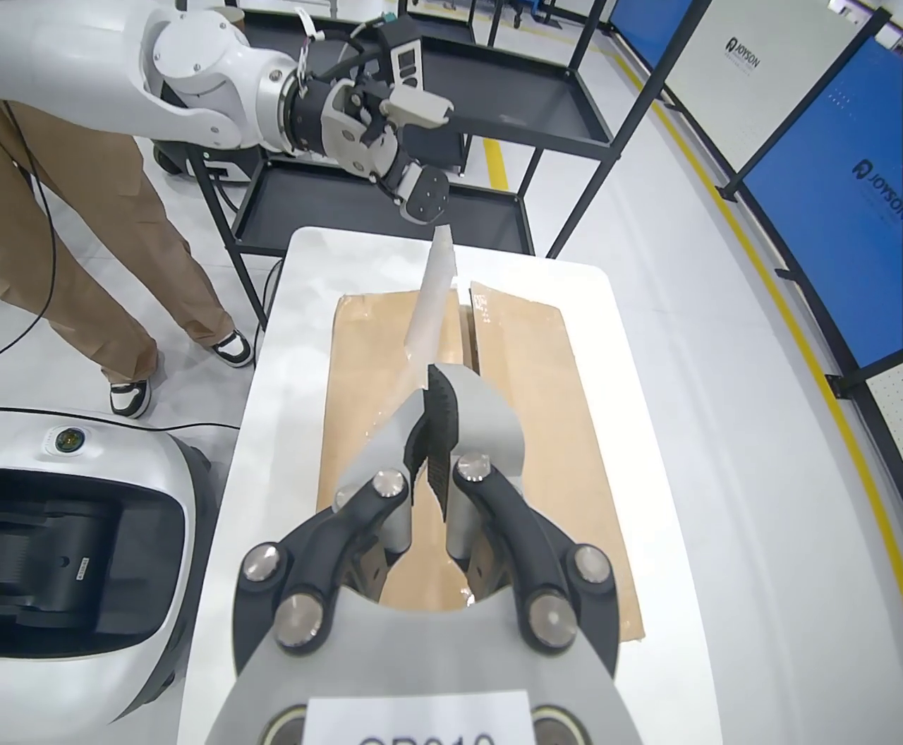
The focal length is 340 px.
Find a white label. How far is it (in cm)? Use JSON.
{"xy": [499, 717], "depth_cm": 5.0}
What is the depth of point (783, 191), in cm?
177.4
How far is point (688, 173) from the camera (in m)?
2.145
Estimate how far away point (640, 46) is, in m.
2.490
